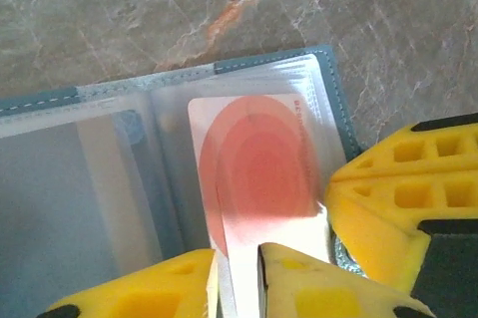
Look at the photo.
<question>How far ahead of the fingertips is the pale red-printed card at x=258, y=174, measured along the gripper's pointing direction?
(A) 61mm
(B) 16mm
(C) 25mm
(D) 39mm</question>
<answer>D</answer>
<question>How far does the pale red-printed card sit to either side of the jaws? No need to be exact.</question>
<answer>Right 7mm</answer>
